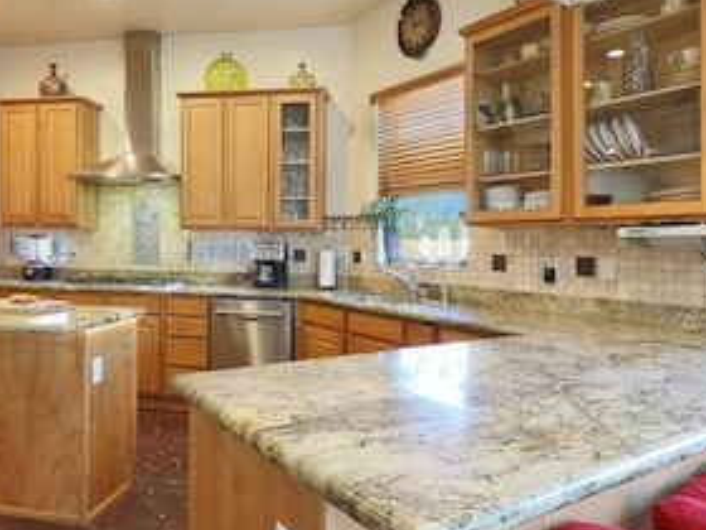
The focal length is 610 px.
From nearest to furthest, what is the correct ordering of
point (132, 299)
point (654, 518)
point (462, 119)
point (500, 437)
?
point (500, 437) → point (654, 518) → point (462, 119) → point (132, 299)

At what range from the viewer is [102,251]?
4.86 m

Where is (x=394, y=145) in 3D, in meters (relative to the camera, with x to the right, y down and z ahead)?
(0.25, -0.81, 4.08)

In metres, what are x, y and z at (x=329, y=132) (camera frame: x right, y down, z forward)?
(-0.21, -0.99, 4.47)

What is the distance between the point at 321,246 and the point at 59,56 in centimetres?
270

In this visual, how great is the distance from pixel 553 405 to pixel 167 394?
3386 mm

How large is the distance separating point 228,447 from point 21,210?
4217 millimetres

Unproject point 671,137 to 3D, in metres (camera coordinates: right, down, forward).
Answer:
(1.19, -0.49, 2.43)

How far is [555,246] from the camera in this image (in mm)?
3114

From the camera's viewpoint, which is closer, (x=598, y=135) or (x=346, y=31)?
(x=598, y=135)

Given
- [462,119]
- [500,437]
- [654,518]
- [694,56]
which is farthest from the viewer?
[462,119]

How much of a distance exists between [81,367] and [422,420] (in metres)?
1.82

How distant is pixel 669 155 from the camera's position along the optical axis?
7.82 feet

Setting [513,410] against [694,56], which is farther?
[694,56]

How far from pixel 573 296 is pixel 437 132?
1.31 metres

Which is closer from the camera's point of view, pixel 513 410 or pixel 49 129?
pixel 513 410

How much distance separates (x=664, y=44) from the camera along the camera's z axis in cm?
247

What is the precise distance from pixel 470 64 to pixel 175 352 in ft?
8.68

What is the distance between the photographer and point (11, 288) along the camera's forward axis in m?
4.49

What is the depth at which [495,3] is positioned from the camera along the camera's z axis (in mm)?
3346

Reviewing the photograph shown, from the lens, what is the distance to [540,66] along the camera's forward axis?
2.83m

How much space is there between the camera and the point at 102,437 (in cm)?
257

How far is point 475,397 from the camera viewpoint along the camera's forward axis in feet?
4.30
